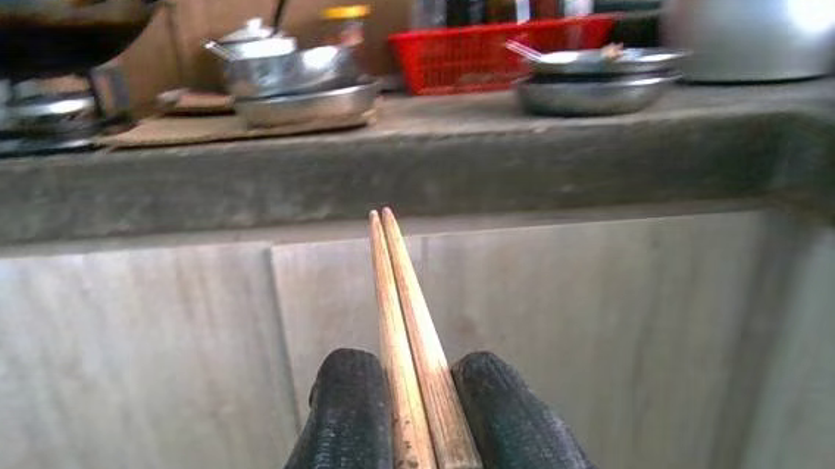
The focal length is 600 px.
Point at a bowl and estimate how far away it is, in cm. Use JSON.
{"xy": [626, 94], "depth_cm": 53.9}
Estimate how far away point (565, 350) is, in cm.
62.6
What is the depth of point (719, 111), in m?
0.537
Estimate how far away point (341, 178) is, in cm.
55.9
